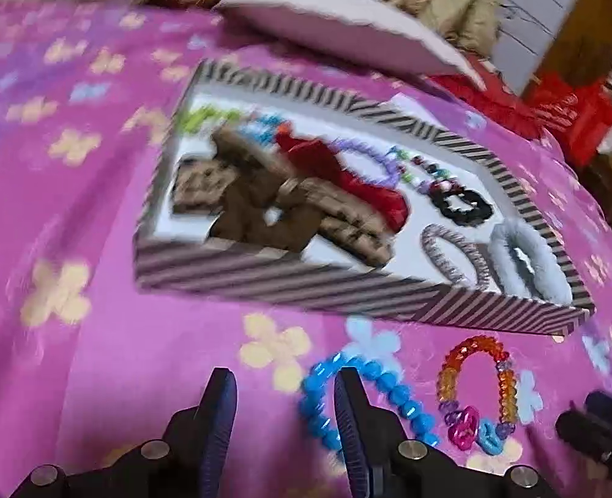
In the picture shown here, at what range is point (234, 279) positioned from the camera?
16.3cm

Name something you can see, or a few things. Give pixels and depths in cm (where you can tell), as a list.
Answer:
- orange-rainbow bead bracelet (478, 385)
- pink box lid (338, 24): 44.5 cm
- blue bead bracelet (402, 397)
- striped box (349, 293): 17.7 cm

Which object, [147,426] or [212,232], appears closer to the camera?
[147,426]

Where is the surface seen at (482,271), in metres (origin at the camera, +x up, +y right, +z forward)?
(-0.014, 0.133, 0.261)

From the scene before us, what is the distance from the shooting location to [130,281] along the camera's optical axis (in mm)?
163

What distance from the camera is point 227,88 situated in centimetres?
31.2

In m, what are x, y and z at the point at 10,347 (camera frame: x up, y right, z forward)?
(-0.038, -0.123, 0.117)

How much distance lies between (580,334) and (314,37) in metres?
0.496

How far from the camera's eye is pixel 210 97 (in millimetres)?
314

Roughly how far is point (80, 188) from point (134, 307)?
0.303ft

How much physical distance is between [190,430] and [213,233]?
0.378ft

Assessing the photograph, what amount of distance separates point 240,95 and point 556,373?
349 mm

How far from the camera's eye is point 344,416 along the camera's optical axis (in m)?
0.100

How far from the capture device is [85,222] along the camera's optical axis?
0.580 feet

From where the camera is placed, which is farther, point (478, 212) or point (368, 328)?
point (478, 212)

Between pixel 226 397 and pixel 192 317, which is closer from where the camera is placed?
pixel 226 397

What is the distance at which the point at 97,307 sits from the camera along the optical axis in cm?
14.8

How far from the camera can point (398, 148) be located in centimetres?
35.6
